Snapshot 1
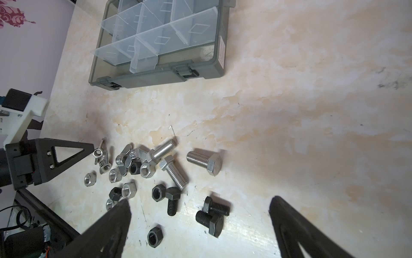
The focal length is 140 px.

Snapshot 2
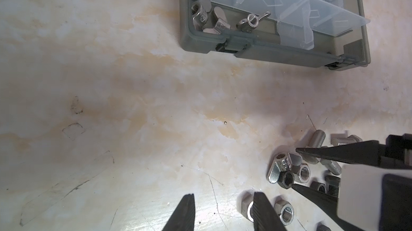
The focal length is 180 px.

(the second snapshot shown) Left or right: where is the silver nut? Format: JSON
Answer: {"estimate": "right"}
